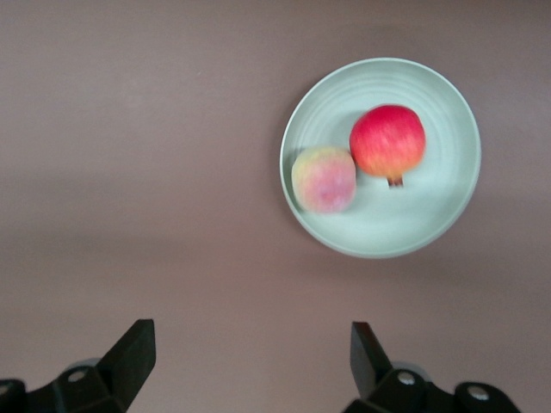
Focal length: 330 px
Operator: If the camera can't move and both are equally far away, which of the peach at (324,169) or the mint green plate at (387,223) would need a more wide-angle setting to fill the picture?
[A] the peach
[B] the mint green plate
Robot: [B]
Operator: Is the statement that the peach outsizes the mint green plate at (387,223) in real life untrue?
[A] yes
[B] no
Robot: [A]
Operator: To slide the mint green plate at (387,223) away from the centre of the photo, which side of it should you push on, left or right?
[A] left
[B] right
Robot: [A]
Operator: Would cropping away the left half of this picture keep the pomegranate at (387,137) in view?
[A] yes
[B] no
Robot: [A]
Operator: If I add a logo on one half, which half makes it overlap the pomegranate, left or right?
[A] left
[B] right
Robot: [B]
